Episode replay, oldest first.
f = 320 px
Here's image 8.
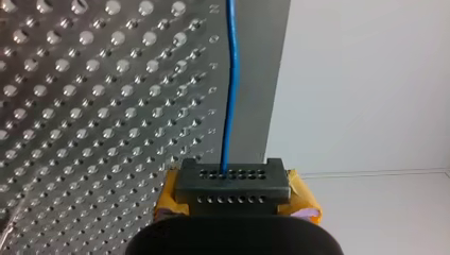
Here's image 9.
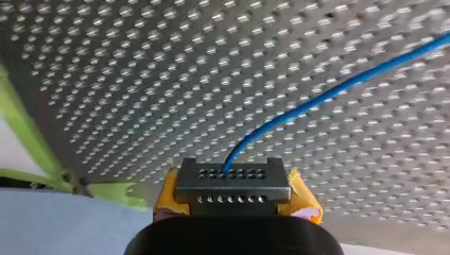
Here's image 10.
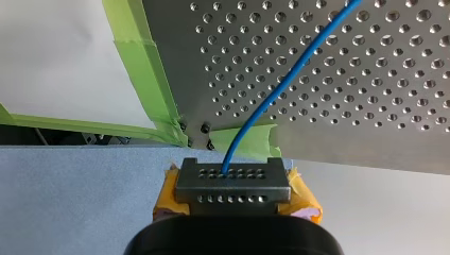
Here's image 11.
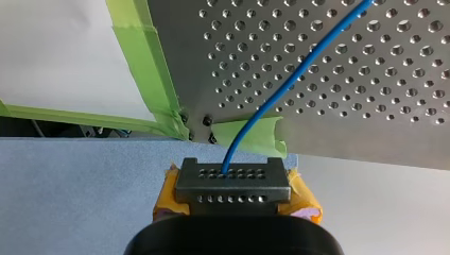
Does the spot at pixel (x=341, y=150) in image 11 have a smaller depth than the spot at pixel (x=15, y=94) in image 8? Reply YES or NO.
NO
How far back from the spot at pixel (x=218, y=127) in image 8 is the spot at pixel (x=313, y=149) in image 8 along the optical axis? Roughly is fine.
818 mm
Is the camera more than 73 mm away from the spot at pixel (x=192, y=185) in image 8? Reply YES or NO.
YES
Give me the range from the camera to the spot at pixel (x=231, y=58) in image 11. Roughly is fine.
293 mm
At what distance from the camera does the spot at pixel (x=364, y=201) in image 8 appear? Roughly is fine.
1183 mm
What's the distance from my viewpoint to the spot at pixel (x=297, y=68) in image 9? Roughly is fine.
266 mm
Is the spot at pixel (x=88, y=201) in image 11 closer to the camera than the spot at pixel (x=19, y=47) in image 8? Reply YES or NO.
NO
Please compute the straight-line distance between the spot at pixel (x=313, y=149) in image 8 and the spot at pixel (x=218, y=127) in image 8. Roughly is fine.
873 mm
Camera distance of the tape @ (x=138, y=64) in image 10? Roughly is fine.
332 mm
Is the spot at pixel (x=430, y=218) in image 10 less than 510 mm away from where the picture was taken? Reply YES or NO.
NO
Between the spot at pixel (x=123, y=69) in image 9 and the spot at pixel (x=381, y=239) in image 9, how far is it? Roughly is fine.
362 mm
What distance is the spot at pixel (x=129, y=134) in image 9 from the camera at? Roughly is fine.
377 mm
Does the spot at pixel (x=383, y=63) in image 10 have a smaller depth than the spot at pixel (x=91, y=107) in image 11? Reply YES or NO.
YES
